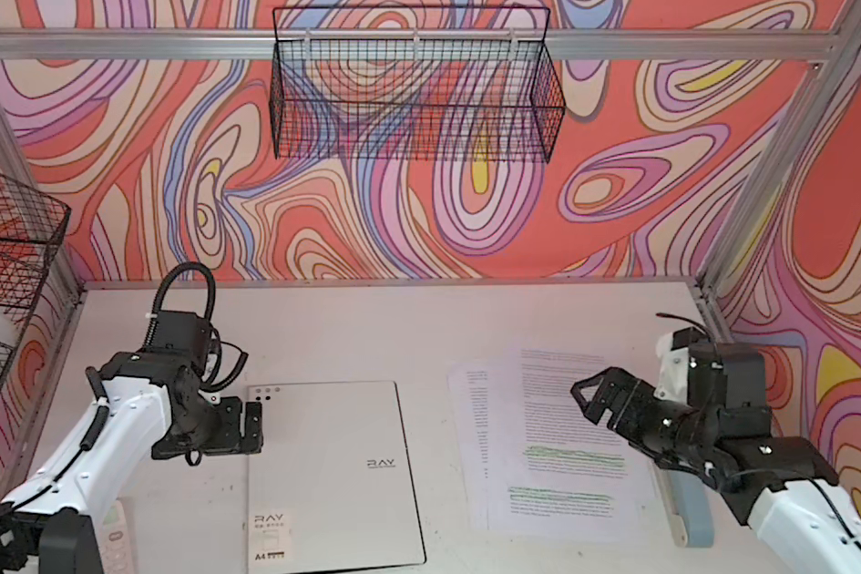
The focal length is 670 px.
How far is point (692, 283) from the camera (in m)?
1.276
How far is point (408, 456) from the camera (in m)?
1.002
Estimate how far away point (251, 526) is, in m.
0.913
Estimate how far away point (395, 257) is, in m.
1.249
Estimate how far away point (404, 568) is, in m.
0.891
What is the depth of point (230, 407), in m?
0.813
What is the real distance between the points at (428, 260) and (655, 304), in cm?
43.3
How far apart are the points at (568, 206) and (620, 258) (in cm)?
17.3
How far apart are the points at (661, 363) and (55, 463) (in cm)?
62.4
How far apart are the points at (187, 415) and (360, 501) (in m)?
0.326
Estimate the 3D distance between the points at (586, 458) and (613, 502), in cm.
7.5
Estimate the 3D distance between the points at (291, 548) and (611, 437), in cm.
51.5
